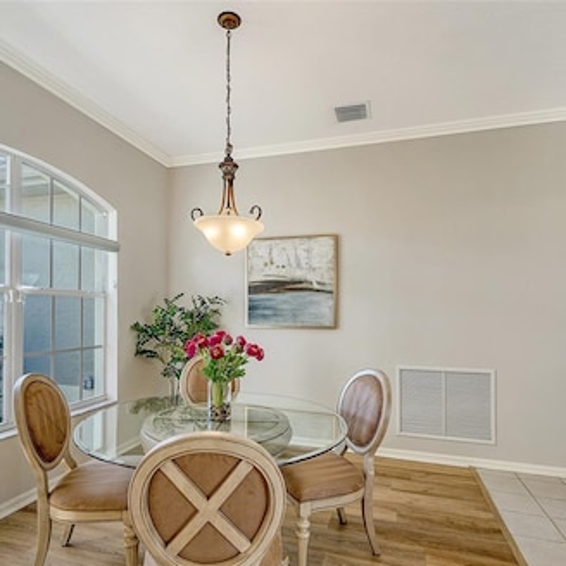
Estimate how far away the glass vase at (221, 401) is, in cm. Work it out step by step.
Opposite edges: (221, 381), (220, 422)
Physical size ≈ 22.7 cm
Apparent size = √((221 − 220)² + (422 − 381)²) = 41 px
Focal length ≈ 390 px
Depth = focal length × physical size / apparent size = 390 × 22.7 / 41 = 215.9 cm
